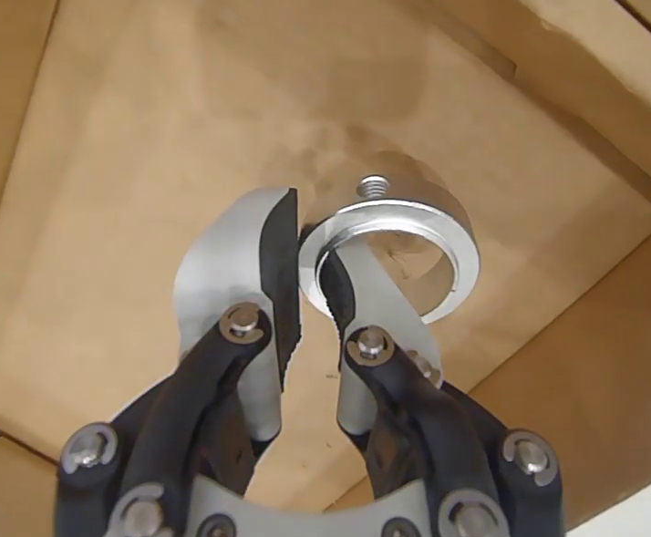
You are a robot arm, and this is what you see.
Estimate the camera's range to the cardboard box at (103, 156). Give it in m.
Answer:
0.151 m from the camera.
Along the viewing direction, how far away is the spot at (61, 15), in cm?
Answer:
The camera is 12.8 cm from the spot at (61, 15).
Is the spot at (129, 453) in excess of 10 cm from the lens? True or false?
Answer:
False.
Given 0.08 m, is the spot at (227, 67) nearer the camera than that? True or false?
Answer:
False.
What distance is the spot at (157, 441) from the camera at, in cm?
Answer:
6.9 cm, roughly.
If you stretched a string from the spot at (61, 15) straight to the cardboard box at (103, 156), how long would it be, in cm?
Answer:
4.7 cm
